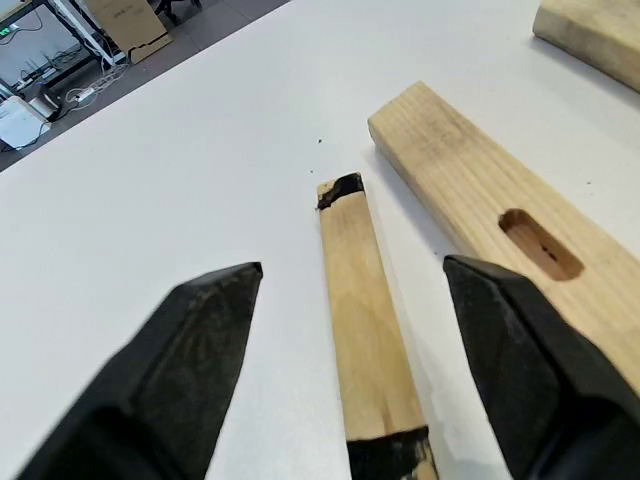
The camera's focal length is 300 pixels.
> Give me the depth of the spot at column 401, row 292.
0.146 m
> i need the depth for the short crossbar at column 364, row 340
0.126 m
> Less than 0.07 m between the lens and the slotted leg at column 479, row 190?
No
